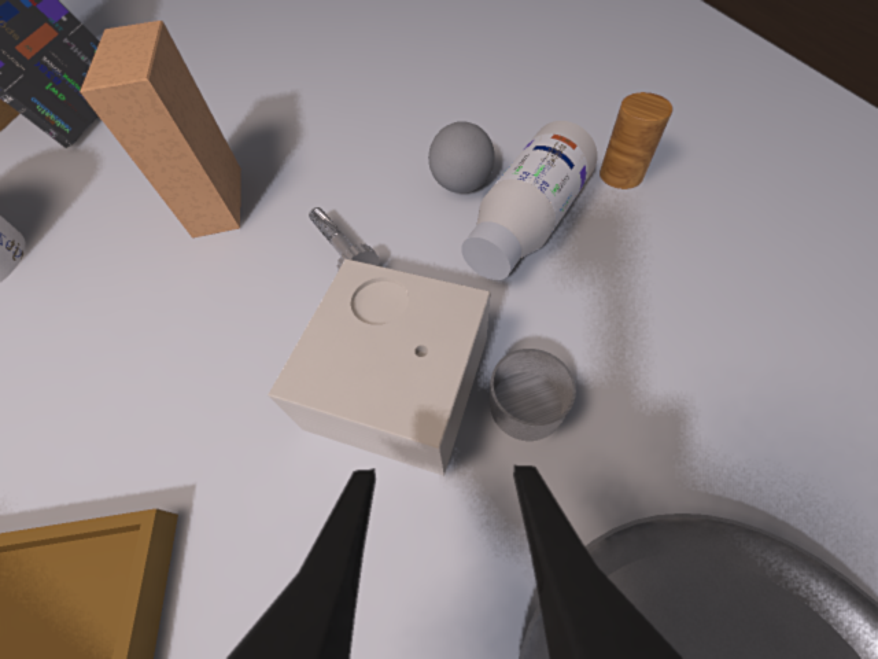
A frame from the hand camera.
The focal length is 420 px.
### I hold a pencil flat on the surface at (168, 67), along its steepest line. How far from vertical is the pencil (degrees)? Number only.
0

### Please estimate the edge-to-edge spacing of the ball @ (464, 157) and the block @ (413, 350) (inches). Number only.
4

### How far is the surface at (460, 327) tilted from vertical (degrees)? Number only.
90

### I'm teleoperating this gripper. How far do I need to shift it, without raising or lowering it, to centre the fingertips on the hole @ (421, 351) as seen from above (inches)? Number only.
2

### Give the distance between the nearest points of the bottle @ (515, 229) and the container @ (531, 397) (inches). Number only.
2

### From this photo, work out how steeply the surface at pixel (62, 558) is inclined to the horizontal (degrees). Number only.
0

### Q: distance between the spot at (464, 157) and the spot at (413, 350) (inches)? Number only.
5

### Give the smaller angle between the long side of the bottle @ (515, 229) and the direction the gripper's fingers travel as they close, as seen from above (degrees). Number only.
56

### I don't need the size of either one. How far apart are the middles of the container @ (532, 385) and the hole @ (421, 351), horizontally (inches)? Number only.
2

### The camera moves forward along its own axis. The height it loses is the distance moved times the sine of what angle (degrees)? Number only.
58

